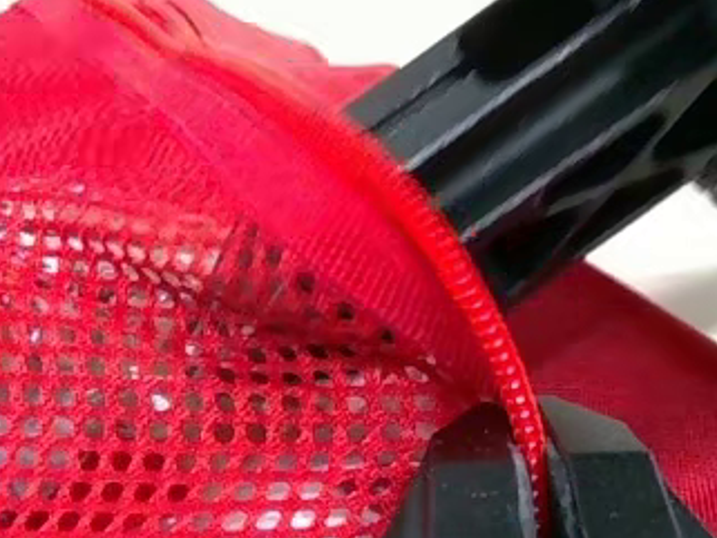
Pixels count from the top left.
Q: Need to know the nearer one: pixel (664, 335) or the zipper at (459, 286). Reply in plain English.
A: The zipper at (459, 286) is closer.
Q: Find the distance between pixel (302, 306) and the camera. Reply in plain English.
A: Looks like 0.110 metres.
Q: Camera distance of pixel (427, 190)? Reply in plain English.
A: I'd say 0.097 metres.
